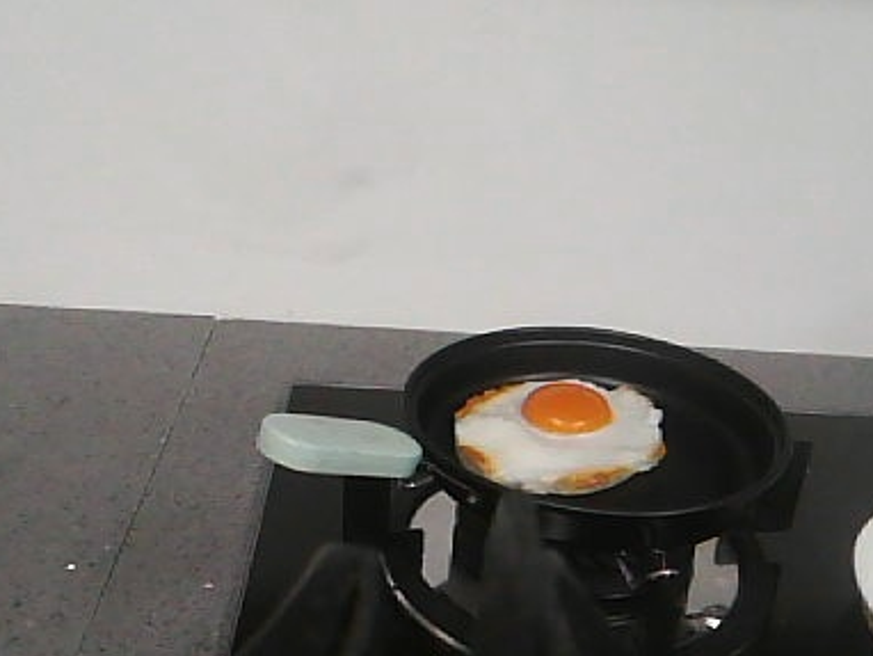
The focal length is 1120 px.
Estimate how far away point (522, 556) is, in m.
0.133
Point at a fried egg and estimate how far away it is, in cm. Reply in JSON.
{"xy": [531, 435], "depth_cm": 49.2}
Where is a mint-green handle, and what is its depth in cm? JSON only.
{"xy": [302, 442], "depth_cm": 38.5}
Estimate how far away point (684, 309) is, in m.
0.780
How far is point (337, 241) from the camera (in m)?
0.751
